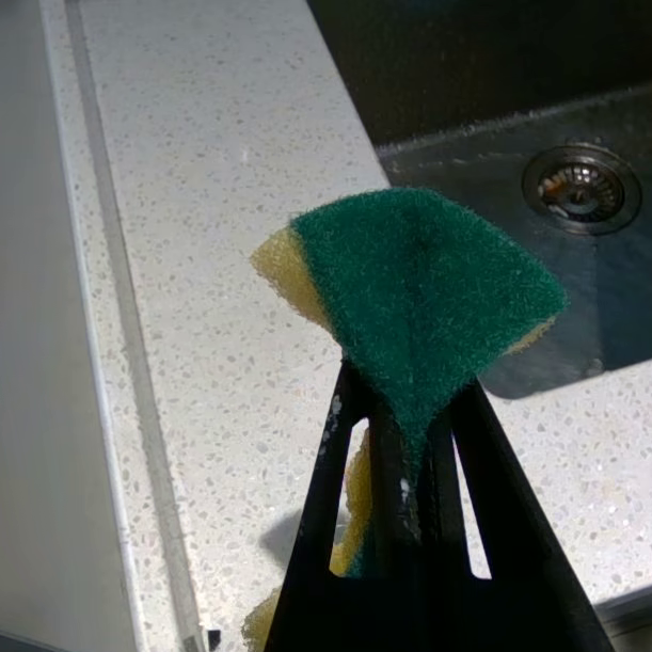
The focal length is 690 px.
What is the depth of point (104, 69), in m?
0.457
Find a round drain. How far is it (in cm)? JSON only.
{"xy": [581, 188], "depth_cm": 69.1}
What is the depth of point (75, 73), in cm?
44.0
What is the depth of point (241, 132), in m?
0.425
